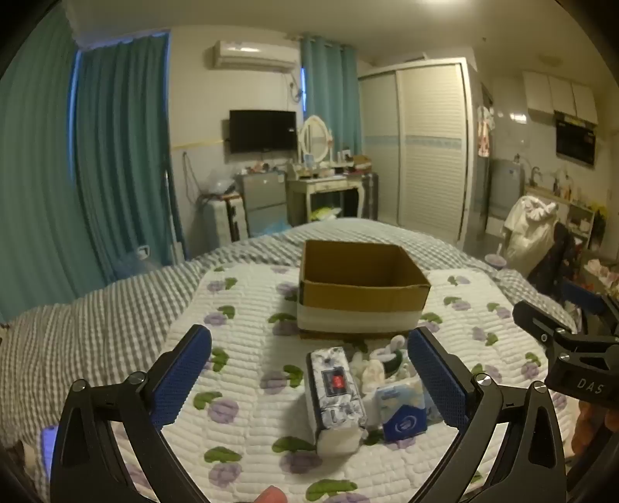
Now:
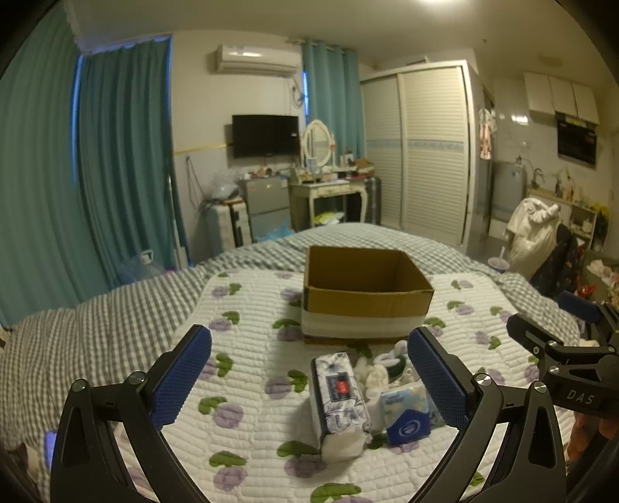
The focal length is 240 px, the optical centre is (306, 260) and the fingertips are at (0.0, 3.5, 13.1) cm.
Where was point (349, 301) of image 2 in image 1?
[346, 294]
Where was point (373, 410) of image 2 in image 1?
[369, 405]
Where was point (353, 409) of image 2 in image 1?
[349, 404]
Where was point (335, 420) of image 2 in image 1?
[330, 415]
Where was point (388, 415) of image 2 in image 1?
[384, 410]
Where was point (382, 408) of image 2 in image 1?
[378, 403]
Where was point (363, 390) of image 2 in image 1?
[359, 385]
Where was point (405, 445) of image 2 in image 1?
[402, 441]
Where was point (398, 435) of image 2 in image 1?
[394, 431]
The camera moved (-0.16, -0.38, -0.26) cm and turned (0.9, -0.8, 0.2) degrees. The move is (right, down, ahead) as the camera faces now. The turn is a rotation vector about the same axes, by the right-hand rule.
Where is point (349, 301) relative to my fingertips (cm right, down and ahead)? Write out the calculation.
In image 1: (346, 294)
Lens distortion: small
With the camera's turn undone = (346, 294) rotated by (-0.9, 0.8, -0.2) degrees = (350, 298)
Disparity in y = 298 - 301 = -3 px, too small to triangulate
Depth by eye ≈ 35.2 cm
Right of the camera ≈ 6.5 cm
Down from the camera ≈ 6.1 cm
From the fingertips = (right, down, depth) - fingertips = (6.5, 6.1, 35.2) - (0.0, 3.5, 13.1) = (6.5, 2.6, 22.1) cm
Between the fingers? no
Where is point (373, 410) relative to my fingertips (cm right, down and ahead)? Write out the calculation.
In image 1: (369, 405)
Lens distortion: too large to triangulate
Depth by eye ≈ 24.0 cm
Right of the camera ≈ 8.0 cm
Down from the camera ≈ 18.1 cm
From the fingertips = (right, down, depth) - fingertips = (8.0, 18.1, 24.0) - (0.0, 3.5, 13.1) = (8.0, 14.6, 10.9) cm
Between the fingers? no
